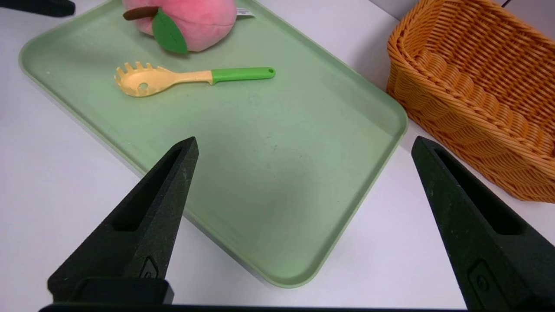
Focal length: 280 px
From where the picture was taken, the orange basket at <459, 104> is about 27 cm away.
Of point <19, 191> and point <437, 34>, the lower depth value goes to point <19, 191>.
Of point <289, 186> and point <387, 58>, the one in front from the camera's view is point <289, 186>.
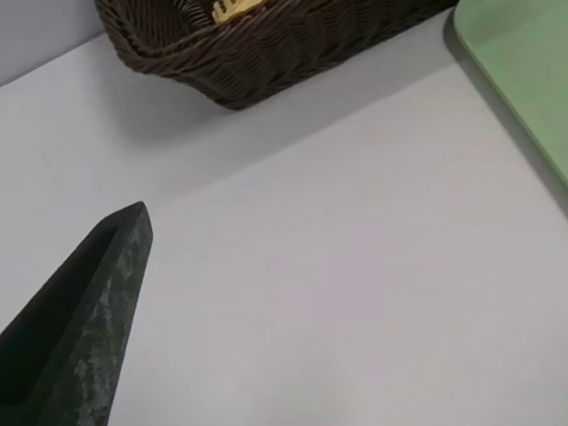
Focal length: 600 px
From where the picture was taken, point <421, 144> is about 39 cm away.
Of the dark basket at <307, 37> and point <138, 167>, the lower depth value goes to the dark basket at <307, 37>.
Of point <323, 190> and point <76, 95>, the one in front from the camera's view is point <323, 190>.
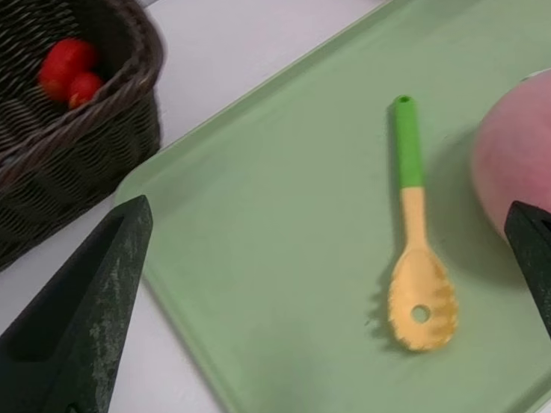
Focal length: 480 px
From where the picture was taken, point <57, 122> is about 25 cm away.
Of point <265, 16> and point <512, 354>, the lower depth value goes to point <512, 354>.
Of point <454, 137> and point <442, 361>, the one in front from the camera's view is point <442, 361>.
